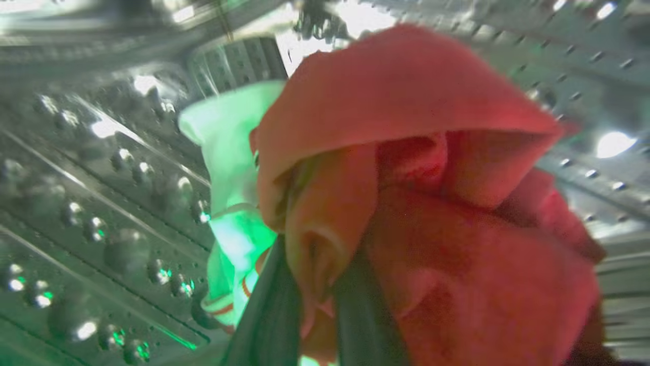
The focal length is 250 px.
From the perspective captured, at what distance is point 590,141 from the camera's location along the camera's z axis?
208 mm

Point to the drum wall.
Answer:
(101, 214)
